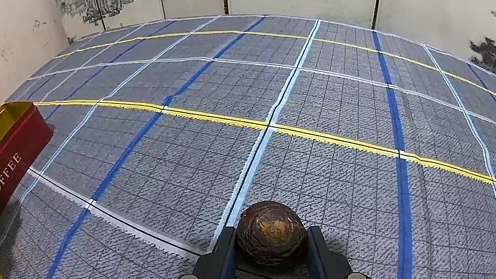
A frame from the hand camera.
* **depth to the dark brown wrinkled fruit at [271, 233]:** 11cm
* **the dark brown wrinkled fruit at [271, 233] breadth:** 3cm
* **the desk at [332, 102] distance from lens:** 21cm
